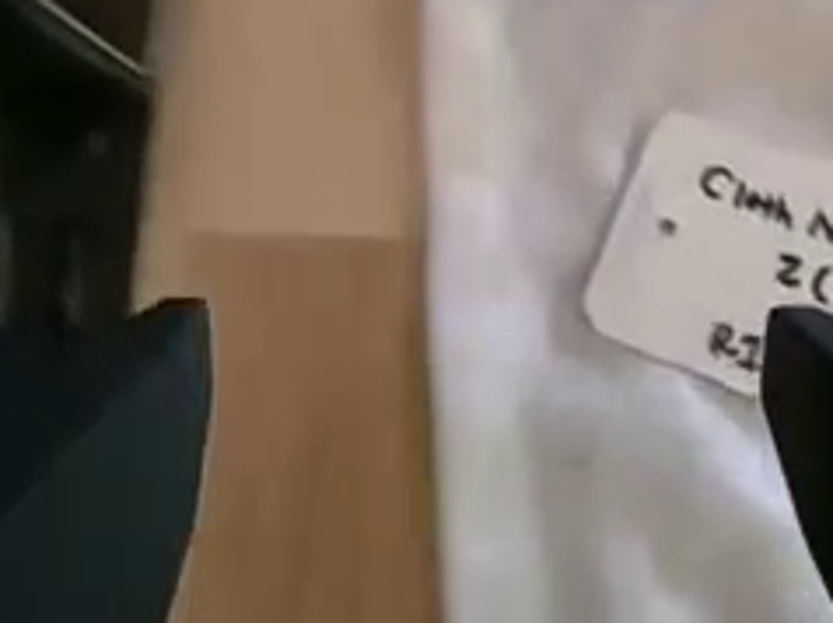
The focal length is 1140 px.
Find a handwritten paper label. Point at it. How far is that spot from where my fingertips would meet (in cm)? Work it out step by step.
Where the fingertips would meet: pixel (497, 351), depth ≈ 10.9 cm
Handwritten paper label: pixel (778, 274), depth ≈ 16.4 cm
Forward = object depth - fingertip depth = 16.4 - 10.9 = 5.5 cm
Right of the fingertips ≈ 4.6 cm
Down from the fingertips ≈ -0.2 cm
Straight-line distance = √(forward² + right² + down²) = √(5.5² + 4.6² + (-0.2)²) = 7.2 cm
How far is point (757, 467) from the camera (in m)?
0.160
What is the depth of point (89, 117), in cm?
17.6
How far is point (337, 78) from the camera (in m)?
0.177
